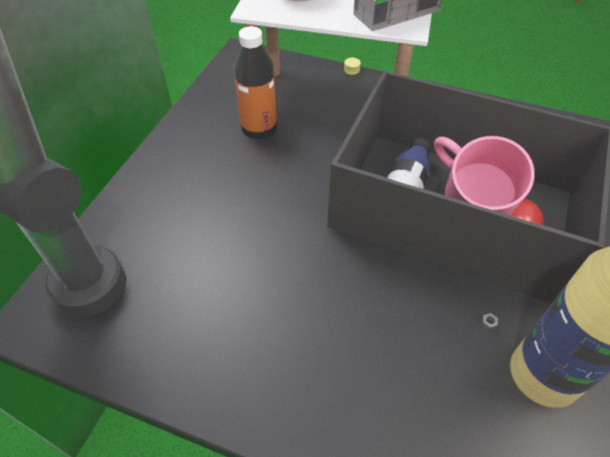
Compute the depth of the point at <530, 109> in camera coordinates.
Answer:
0.648 m
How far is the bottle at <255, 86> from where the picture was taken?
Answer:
0.710 m
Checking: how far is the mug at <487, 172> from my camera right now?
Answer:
0.636 m
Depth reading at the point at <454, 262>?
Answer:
0.627 m
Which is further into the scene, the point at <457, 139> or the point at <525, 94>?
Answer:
The point at <525, 94>
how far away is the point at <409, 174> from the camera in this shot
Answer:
0.668 m
